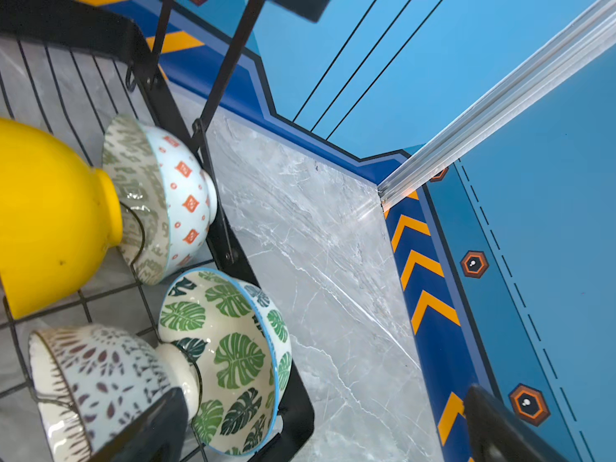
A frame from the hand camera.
On which side should I place a label so it stays clear of the black dish rack @ [73, 26], left or right? right
Should a planner that only sees the right half of the picture be able to grasp the black dish rack @ [73, 26]? no
